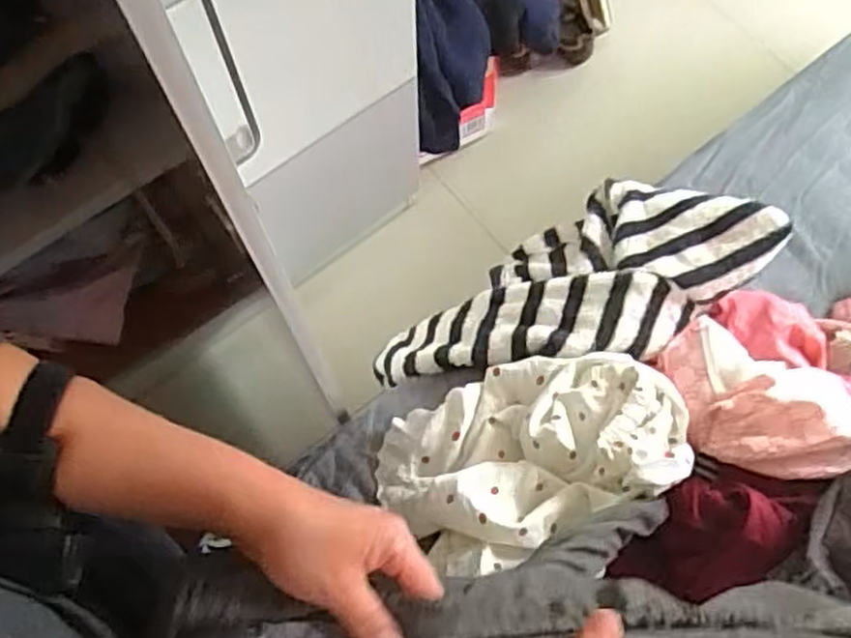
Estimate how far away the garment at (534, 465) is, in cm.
83.8
